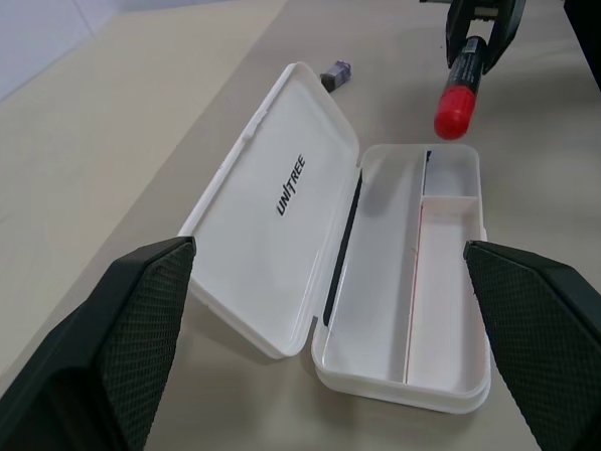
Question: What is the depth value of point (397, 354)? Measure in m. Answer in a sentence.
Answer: From the lens, point (397, 354) is about 0.203 m away.

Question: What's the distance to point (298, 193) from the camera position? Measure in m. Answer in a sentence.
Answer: The camera is separated from point (298, 193) by 0.243 m.

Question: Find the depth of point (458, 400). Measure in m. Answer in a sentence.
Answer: Looking through the camera, point (458, 400) is about 0.174 m away.

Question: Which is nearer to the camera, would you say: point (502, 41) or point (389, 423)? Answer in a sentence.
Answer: Comparing point (502, 41) and point (389, 423), the smaller distance from the camera belongs to point (389, 423).

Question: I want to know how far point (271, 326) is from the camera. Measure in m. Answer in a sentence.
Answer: Point (271, 326) has a depth from the camera of 0.206 m.

